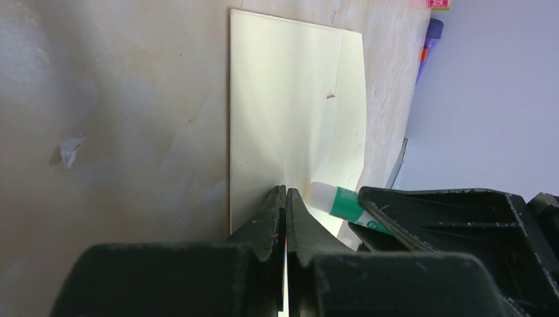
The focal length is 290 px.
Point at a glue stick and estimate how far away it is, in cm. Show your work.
Pixel: (332, 199)
Edges: (345, 219), (355, 192)
Size in pixels = sqrt((355 - 345)^2 + (219 - 192)^2) = 29 px
Actual size: about 1.8 cm
Depth = focal length * actual size / size in pixels = 290 * 1.8 / 29 = 18.0 cm
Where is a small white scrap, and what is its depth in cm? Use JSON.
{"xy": [70, 144], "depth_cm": 6.1}
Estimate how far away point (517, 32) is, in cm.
55.1
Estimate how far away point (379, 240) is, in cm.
17.8
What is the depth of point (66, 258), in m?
0.066
